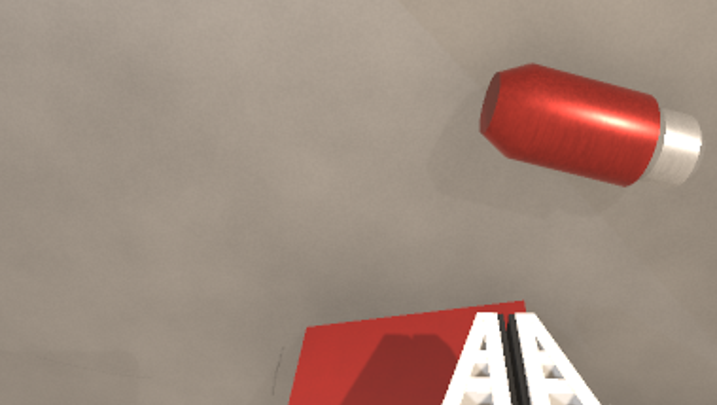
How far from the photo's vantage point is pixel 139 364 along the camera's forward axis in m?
0.220

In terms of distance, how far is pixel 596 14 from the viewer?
13.4cm

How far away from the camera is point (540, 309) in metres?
0.188

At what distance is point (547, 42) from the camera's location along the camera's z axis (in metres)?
0.139

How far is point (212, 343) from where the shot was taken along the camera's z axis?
21.1cm

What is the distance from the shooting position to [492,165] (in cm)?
16.0

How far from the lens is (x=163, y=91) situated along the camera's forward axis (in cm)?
15.8

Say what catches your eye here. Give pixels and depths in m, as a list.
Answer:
- plug [589,127]: 0.127 m

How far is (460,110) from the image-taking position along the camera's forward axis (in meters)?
0.152
